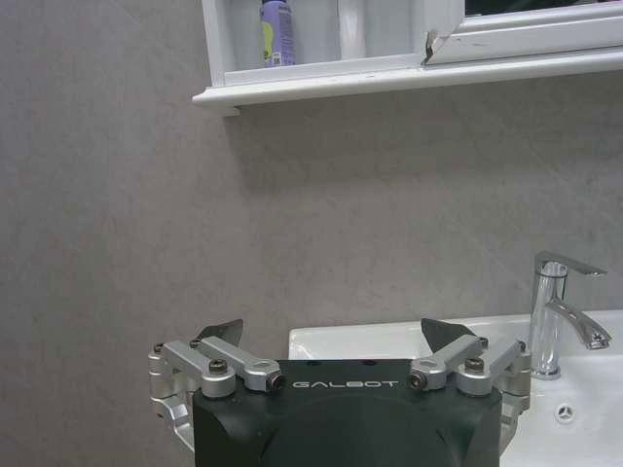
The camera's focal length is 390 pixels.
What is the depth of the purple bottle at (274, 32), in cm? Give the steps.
True span ≈ 3.9 cm
Edges: (264, 34), (292, 31)
Span in the image = √((292 - 264)² + (34 - 31)²) = 28 px
Depth = focal length × true span / span in the image = 390 × 3.9 / 28 = 54.3 cm
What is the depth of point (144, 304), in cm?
69.6
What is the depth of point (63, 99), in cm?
62.8
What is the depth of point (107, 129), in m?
0.634
